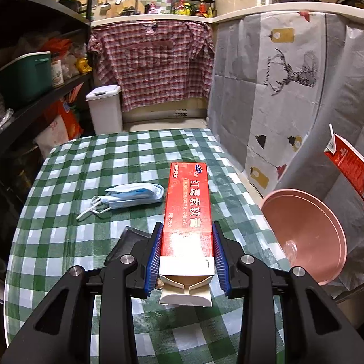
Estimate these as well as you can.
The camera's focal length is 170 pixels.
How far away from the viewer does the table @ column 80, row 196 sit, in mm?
about 292 mm
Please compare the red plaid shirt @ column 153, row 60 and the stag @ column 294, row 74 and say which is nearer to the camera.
the stag
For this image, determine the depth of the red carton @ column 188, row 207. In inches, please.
about 4.9 in
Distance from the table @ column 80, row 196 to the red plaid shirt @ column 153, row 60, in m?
about 1.034 m
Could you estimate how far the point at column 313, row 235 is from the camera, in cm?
about 35.9 cm
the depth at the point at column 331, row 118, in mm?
about 298 mm
